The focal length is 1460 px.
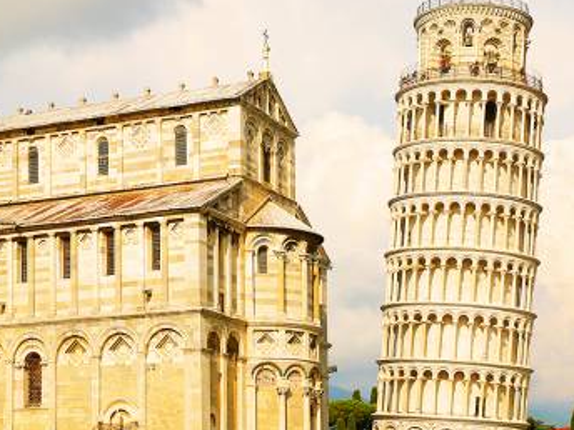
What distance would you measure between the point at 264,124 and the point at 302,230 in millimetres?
5416

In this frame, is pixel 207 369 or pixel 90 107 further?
pixel 90 107

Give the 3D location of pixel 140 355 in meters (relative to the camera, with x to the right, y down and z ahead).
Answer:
(-5.51, 5.32, 55.11)

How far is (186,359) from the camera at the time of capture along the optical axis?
5434 centimetres

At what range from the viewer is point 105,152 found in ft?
204

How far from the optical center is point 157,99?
6269 centimetres

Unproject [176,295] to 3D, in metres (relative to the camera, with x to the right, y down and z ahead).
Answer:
(-4.19, 3.05, 55.11)

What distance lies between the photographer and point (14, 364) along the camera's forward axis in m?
57.4

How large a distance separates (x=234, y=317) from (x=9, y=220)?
10.3 meters

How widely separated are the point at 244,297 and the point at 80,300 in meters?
6.57

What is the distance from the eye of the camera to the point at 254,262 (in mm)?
58989

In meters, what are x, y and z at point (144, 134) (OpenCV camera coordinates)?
(-6.01, -3.41, 61.43)

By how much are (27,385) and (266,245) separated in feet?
36.1

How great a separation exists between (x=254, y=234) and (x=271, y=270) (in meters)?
1.63

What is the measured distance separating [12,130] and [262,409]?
16.6 m

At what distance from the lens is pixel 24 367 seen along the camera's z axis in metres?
57.4

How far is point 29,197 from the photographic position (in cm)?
6263

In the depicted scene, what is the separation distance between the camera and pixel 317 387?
5968 cm

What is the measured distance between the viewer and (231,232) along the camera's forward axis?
190 ft
